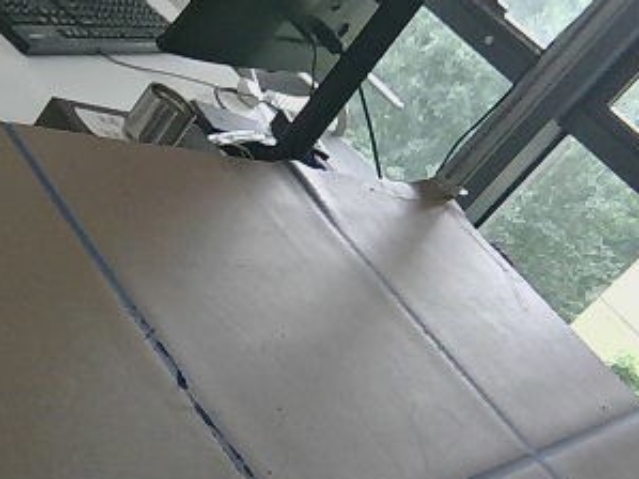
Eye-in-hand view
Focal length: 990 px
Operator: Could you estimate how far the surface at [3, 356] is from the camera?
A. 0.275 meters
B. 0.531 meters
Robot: B. 0.531 meters
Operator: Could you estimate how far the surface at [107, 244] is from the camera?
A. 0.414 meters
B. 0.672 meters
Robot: B. 0.672 meters
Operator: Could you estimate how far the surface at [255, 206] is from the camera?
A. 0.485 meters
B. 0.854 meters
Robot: B. 0.854 meters
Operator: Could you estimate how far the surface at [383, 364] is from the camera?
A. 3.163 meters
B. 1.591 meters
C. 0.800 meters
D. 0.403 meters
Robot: C. 0.800 meters
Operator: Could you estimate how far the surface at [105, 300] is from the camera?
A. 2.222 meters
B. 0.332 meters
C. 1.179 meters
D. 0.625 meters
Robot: D. 0.625 meters
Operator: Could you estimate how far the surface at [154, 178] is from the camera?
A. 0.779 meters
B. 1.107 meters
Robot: A. 0.779 meters
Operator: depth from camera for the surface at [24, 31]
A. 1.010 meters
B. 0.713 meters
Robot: A. 1.010 meters
